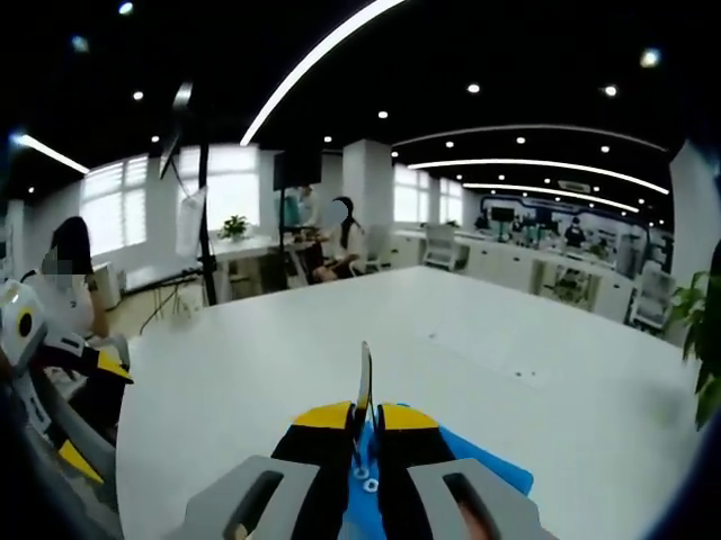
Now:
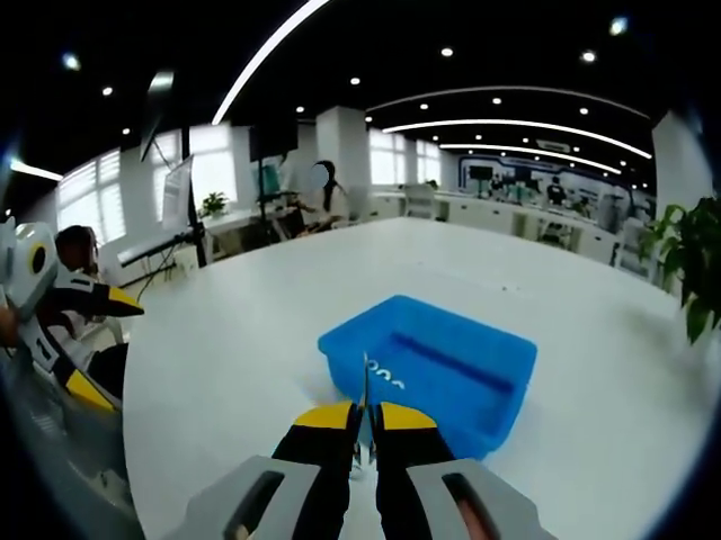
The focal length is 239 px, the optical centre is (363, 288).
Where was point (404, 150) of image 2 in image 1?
[428, 188]
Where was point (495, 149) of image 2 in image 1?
[517, 189]
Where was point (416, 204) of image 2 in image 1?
[436, 246]
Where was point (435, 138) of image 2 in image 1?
[459, 177]
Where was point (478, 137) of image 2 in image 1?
[501, 177]
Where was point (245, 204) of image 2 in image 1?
[266, 230]
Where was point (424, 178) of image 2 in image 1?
[446, 217]
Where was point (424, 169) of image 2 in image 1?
[446, 208]
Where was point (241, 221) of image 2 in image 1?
[259, 249]
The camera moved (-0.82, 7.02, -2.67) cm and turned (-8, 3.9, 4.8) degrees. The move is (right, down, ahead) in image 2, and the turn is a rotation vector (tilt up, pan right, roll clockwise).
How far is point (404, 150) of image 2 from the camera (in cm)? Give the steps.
Match in image 1: (428, 188)
Lens distortion: too large to triangulate
Estimated depth ≈ 537.2 cm
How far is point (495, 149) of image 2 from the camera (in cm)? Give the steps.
Match in image 1: (517, 189)
Lens distortion: too large to triangulate
Estimated depth ≈ 446.4 cm
